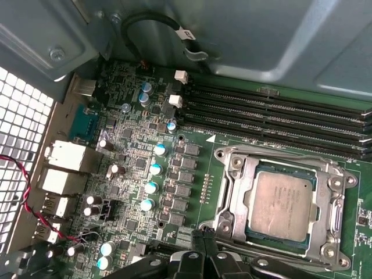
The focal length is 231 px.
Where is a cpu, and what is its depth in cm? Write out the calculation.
Pixel: (283, 205)
Edge pixels: (275, 237), (285, 174)
Apparent size = √((285 − 275)² + (237 − 174)²) = 64 px
Actual size ≈ 4.3 cm
Distance from the camera = focal length × actual size / apparent size = 231 × 4.3 / 64 = 15.5 cm
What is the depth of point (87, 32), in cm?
13.0
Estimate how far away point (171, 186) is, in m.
0.173
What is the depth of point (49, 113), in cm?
15.2
